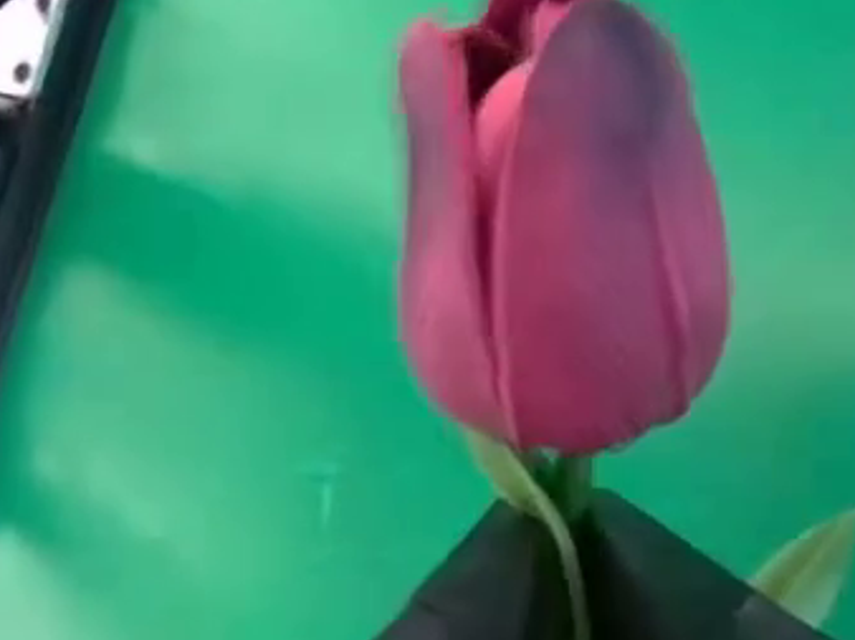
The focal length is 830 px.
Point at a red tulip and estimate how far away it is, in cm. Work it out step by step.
Position in the image: (565, 282)
Endpoints: (408, 201), (717, 201)
Size in the image = 717 - 408 = 309 px
True size ≈ 3.2 cm
Distance = focal length × true size / size in the image = 830 × 3.2 / 309 = 8.6 cm
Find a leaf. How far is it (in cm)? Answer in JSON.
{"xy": [800, 578], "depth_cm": 14.1}
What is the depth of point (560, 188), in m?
0.08
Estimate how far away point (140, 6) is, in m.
0.34
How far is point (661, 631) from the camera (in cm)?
7.0
